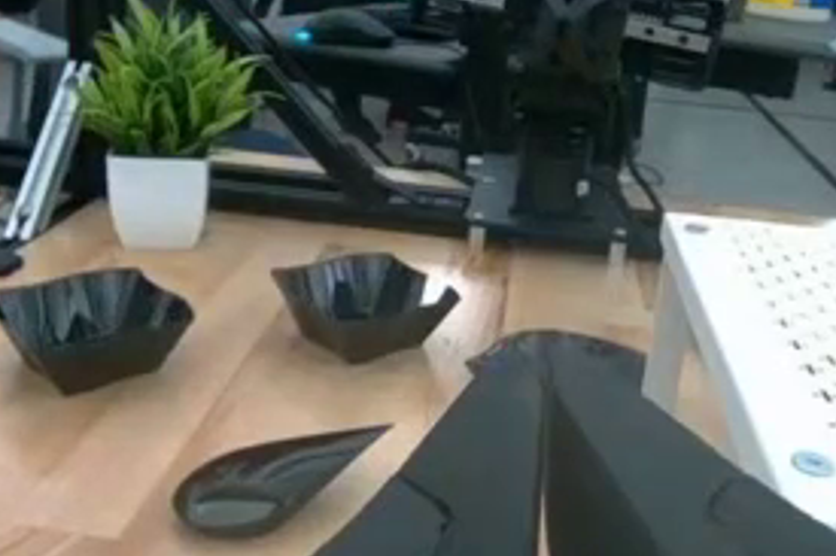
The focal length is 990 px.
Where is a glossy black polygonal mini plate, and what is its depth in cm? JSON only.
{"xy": [98, 323], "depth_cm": 50.0}
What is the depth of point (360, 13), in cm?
128.8
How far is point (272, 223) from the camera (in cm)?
74.9
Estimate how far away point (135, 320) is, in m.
0.513
